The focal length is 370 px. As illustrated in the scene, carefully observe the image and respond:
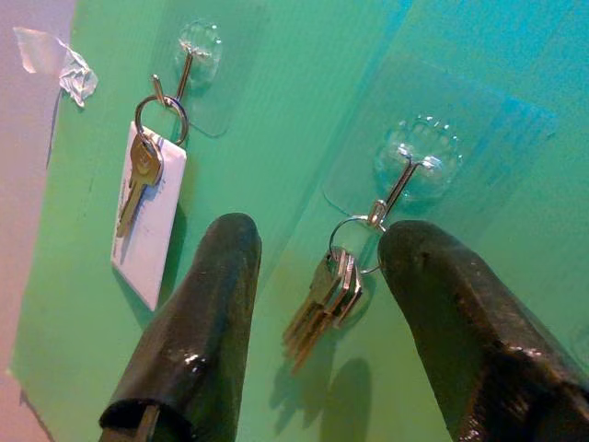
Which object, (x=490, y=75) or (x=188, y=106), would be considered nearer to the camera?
(x=490, y=75)

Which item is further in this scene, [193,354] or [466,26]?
[466,26]

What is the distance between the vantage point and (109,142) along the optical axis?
0.20 metres

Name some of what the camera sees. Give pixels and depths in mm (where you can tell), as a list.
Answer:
- clear hook (410, 174)
- single key (139, 180): 175 mm
- white card (146, 216): 177 mm
- green wall (275, 119): 143 mm

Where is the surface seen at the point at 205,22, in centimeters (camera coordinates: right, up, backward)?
(-3.6, 8.0, -15.3)

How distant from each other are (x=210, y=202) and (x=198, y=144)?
2.6 centimetres

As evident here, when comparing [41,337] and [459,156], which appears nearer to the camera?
[459,156]

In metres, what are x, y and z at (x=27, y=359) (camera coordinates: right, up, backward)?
(-0.221, -0.119, -0.310)

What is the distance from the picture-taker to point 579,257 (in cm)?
10.1

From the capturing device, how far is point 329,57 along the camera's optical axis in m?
0.13

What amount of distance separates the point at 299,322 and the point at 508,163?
9.0 centimetres

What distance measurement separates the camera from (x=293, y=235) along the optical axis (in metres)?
0.15

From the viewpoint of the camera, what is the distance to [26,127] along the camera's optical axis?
10.18 inches

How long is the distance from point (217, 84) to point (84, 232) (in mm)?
140

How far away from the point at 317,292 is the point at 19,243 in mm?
272

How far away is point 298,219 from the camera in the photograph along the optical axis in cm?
14.4

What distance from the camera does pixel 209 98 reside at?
0.16 m

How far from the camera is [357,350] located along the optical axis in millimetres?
137
